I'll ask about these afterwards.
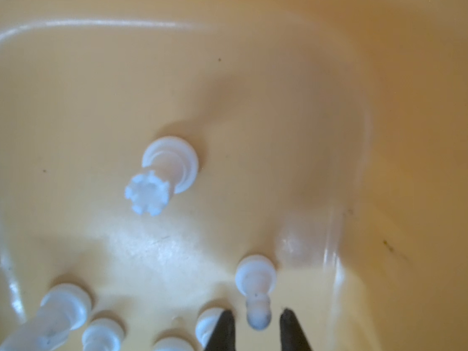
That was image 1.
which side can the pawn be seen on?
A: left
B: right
A
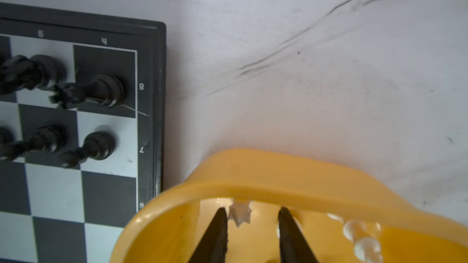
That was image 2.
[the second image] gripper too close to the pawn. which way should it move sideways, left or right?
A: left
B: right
B
